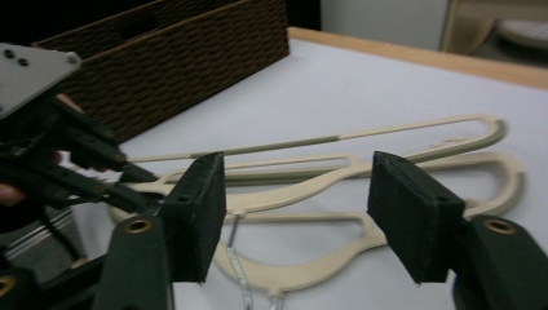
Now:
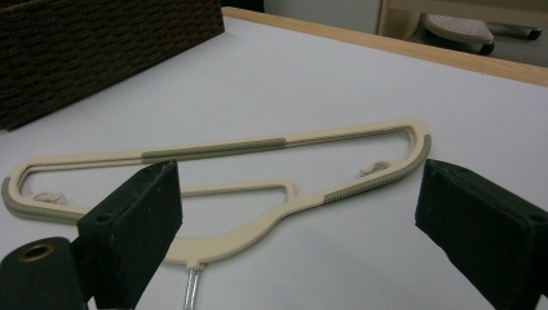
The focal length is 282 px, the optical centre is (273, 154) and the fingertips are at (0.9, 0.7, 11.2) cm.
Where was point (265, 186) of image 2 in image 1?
[340, 217]
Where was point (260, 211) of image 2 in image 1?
[338, 242]
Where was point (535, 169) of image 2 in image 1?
out of view
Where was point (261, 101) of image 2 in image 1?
[331, 127]
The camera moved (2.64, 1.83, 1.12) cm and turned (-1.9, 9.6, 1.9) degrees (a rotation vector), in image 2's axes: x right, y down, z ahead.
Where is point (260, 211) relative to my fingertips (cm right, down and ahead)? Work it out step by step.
Match in image 1: (338, 242)
Lens distortion: small
Corrected for the turn = (338, 242) rotated by (1.9, -9.6, -1.9) degrees = (292, 228)
Disparity in x = 292 - 260 = 32 px
Pixels from centre = 292 - 273 = 19 px
Depth = (focal length × move right - pixels from centre × move ahead) / disparity = (282 × 2.64 - 19 × 1.12) / 32 = (744.48 - 21.28) / 32 = 723.2 / 32 = 22.6 cm
Right of the camera = (x - centre x) × depth / focal length = (260 - 273) × 22.6 / 282 = -1.0 cm
Down from the camera = (y - centre y) × depth / focal length = (211 - 154) × 22.6 / 282 = 4.6 cm
From the fingertips = (right, down, depth) - fingertips = (-1.0, 4.6, 22.6) - (0.9, 0.7, 11.2) = (-1.9, 3.9, 11.4) cm
Between the fingers? no
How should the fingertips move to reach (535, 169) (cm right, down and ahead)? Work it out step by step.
Match in image 1: out of view, so can't triangulate
Depth ≈ 23.2 cm
Right of the camera ≈ 21.8 cm
Down from the camera ≈ 1.3 cm
From the fingertips = (right, down, depth) - fingertips = (21.8, 1.3, 23.2) - (0.9, 0.7, 11.2) = (20.9, 0.6, 12.0) cm
Between the fingers? no
